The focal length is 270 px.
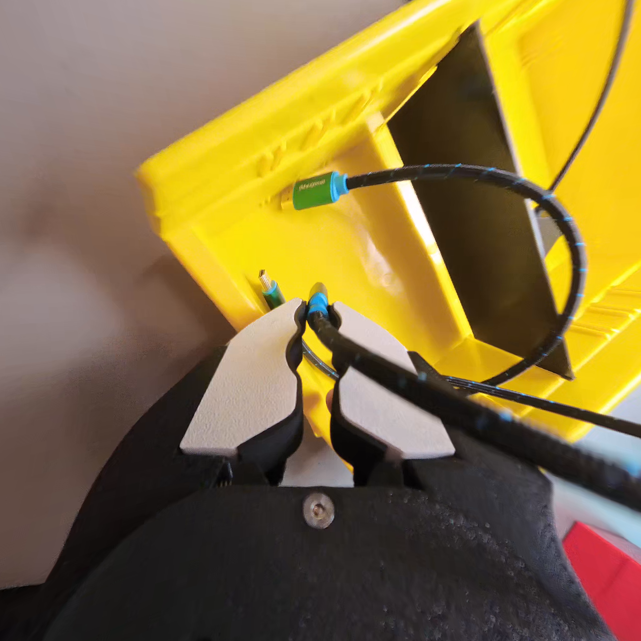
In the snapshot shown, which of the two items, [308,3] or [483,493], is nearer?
[483,493]

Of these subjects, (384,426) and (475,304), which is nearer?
(384,426)

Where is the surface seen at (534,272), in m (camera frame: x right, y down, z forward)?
(0.118, -0.026, 0.149)

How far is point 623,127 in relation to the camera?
0.18m

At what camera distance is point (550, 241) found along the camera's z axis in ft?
0.70

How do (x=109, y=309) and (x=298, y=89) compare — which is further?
(x=109, y=309)

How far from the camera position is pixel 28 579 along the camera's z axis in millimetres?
181

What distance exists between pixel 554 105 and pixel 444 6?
7.52 inches

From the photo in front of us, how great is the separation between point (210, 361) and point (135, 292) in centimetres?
11.2

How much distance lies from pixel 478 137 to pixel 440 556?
0.16m

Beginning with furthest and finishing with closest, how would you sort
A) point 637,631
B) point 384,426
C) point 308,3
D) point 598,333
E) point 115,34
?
point 637,631
point 598,333
point 308,3
point 115,34
point 384,426

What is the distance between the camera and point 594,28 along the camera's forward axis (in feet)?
0.55

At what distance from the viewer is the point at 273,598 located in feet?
0.13

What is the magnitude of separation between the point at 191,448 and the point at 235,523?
0.074 ft

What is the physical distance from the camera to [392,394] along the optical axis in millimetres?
78

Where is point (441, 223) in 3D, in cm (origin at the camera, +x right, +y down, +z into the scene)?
(8.5, -6.8, 19.1)

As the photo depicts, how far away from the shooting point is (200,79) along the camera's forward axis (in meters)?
0.15

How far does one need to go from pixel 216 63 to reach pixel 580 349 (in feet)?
0.95

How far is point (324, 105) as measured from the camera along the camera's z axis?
95 mm

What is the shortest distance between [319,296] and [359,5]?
0.616ft

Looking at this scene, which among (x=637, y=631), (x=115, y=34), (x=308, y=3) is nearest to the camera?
(x=115, y=34)

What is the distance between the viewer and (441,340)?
23.7 cm

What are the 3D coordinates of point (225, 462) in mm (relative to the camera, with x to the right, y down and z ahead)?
(-21, 32, 61)
